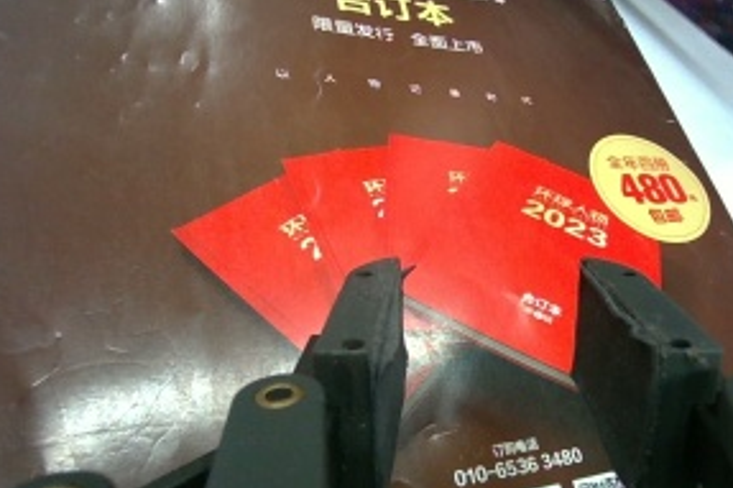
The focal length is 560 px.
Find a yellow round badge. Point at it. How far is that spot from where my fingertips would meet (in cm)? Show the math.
Where the fingertips would meet: at (493, 299), depth ≈ 11.4 cm
Yellow round badge: at (652, 192), depth ≈ 18.0 cm
Forward = object depth − fingertip depth = 18.0 − 11.4 = 6.6 cm
Right of the fingertips ≈ 5.7 cm
Down from the fingertips ≈ -3.0 cm
Straight-line distance = √(forward² + right² + down²) = √(6.6² + 5.7² + (-3.0)²) = 9.2 cm
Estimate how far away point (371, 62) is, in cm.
16.5
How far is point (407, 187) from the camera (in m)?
0.145
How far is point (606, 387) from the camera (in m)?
0.085
